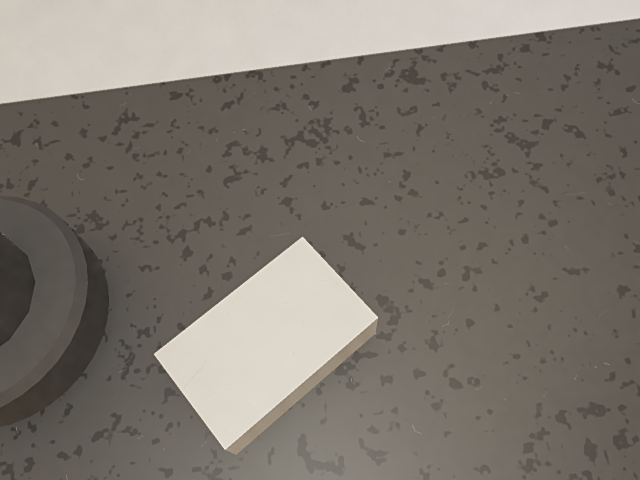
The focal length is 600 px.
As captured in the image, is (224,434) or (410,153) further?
(410,153)

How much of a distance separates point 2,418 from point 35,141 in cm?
15.9

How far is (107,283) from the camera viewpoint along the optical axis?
0.991ft

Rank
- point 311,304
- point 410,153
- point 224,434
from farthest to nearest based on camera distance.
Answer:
point 410,153, point 311,304, point 224,434

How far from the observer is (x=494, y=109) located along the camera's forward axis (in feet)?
1.117

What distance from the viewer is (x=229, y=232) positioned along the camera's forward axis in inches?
12.42

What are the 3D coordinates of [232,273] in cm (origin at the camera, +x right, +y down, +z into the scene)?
(-4.5, 1.7, 30.6)

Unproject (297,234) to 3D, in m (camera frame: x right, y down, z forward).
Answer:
(-0.012, -0.003, 0.313)

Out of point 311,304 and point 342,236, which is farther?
point 342,236

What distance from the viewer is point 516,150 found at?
12.95 inches

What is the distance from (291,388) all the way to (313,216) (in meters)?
0.099

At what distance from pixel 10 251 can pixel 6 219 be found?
0.035 meters

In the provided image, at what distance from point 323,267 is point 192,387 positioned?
0.257 ft

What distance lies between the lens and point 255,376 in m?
0.257

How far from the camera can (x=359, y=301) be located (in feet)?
0.881

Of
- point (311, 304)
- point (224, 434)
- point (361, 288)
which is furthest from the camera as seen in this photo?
point (361, 288)

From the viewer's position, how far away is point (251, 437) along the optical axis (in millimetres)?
265

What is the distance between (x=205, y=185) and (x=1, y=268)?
115mm

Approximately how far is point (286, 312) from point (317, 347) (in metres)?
0.021

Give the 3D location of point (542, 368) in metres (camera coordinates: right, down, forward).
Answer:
(0.105, 0.060, 0.280)

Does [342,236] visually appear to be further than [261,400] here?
Yes

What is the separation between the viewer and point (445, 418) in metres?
0.273

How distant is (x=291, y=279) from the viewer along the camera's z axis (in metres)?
0.274
